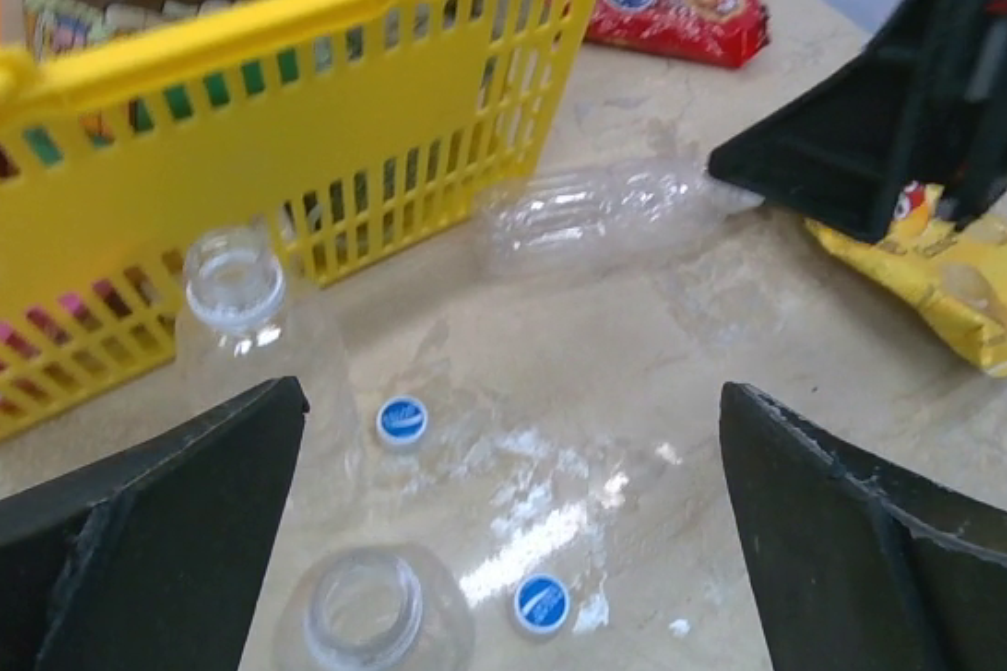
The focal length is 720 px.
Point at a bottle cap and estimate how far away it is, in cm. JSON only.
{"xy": [543, 596], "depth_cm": 36.9}
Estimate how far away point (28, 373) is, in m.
0.355
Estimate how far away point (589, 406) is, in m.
0.449
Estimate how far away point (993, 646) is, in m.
0.059
